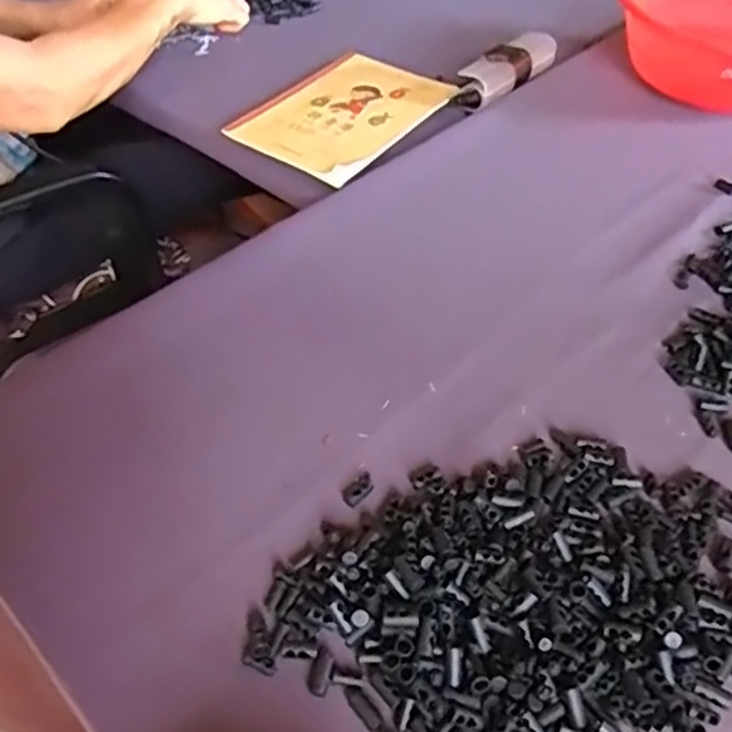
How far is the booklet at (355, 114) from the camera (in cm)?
72.9
